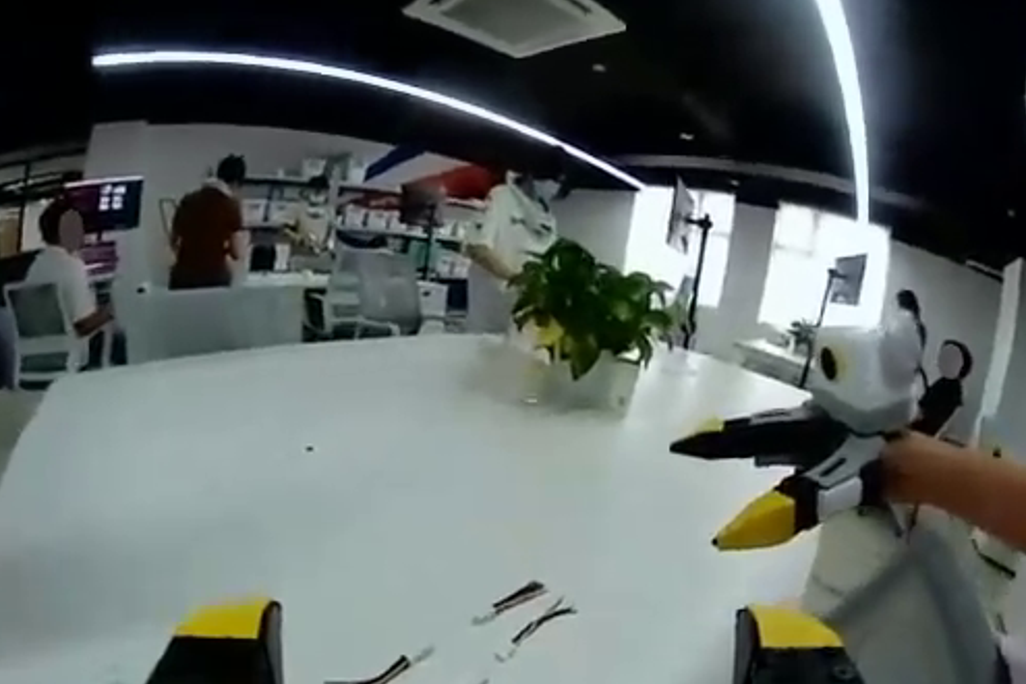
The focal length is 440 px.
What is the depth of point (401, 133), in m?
4.736
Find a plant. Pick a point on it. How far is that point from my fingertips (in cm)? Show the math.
Where the fingertips would meet: pixel (509, 573), depth ≈ 12.4 cm
Plant: pixel (587, 307), depth ≈ 83.4 cm
Forward = object depth − fingertip depth = 83.4 − 12.4 = 71.0 cm
Right of the fingertips ≈ 13.8 cm
Down from the fingertips ≈ -24.0 cm
Total distance = √(forward² + right² + down²) = √(71.0² + 13.8² + (-24.0)²) = 76.2 cm
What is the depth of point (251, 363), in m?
0.865
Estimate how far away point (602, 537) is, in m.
0.474
